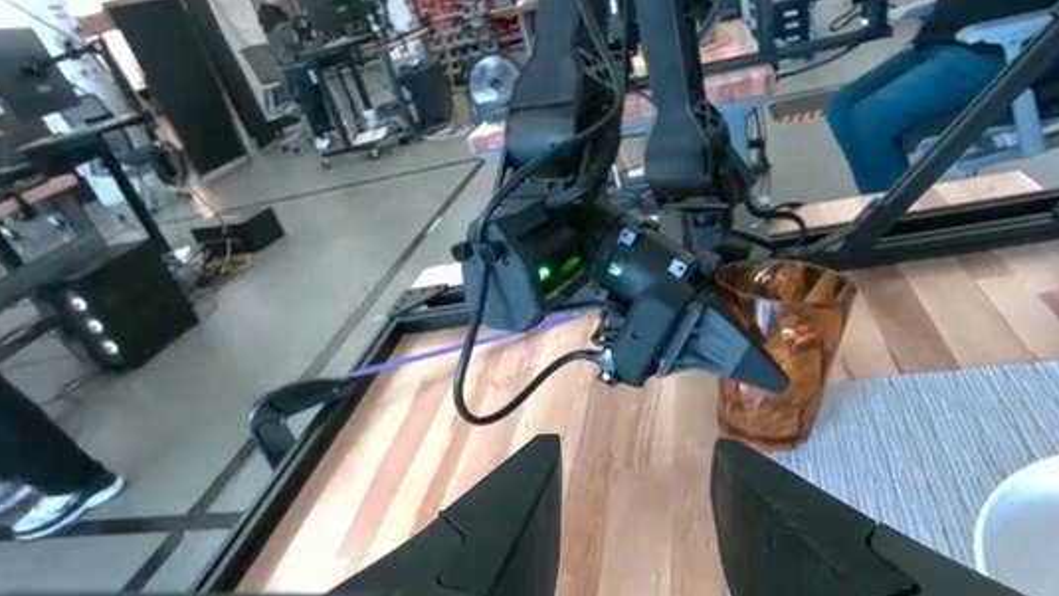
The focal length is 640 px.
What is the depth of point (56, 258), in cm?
356.6
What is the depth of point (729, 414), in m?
0.465
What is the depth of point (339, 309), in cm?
364.4
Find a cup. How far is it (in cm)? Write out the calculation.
Pixel: (786, 296)
Opposite edges: (786, 262), (786, 446)
Apparent span = 446 - 262 = 184 px
Actual span ≈ 12.9 cm
Distance = focal length * actual span / apparent span = 640 * 12.9 / 184 = 44.9 cm
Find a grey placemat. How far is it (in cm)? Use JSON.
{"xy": [923, 436], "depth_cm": 45.8}
